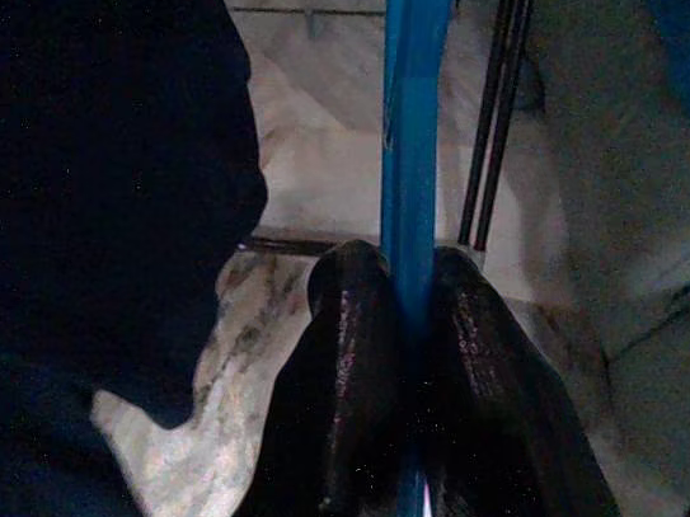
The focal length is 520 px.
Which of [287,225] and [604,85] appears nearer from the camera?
[604,85]

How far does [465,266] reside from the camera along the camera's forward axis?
0.08 metres

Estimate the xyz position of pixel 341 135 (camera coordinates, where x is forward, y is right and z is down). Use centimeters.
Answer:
(97.9, -0.6, -23.6)

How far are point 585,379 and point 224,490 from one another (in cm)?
53.8

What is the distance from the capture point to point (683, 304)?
0.50 m

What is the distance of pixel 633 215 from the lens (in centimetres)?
50.4

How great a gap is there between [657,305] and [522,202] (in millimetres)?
379

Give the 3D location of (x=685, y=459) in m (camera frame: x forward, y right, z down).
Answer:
(0.518, 0.350, 0.207)

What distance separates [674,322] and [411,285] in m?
0.57

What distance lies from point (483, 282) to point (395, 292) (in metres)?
0.01

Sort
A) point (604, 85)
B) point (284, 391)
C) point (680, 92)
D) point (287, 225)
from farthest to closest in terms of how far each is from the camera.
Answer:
point (287, 225), point (604, 85), point (680, 92), point (284, 391)

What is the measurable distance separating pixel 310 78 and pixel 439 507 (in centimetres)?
107.8

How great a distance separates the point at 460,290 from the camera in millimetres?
70

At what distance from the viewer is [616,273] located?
0.55 metres

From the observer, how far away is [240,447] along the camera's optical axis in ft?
2.40

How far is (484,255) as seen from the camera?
0.79 meters

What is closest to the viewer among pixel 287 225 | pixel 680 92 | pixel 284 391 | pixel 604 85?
pixel 284 391

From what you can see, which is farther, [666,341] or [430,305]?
[666,341]

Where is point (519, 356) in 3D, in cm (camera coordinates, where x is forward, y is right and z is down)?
(6.3, 2.1, 1.2)

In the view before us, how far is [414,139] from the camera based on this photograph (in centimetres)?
7.1

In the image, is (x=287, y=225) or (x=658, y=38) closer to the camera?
(x=658, y=38)

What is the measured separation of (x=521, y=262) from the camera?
0.83 metres

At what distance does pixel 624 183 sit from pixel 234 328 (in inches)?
22.96
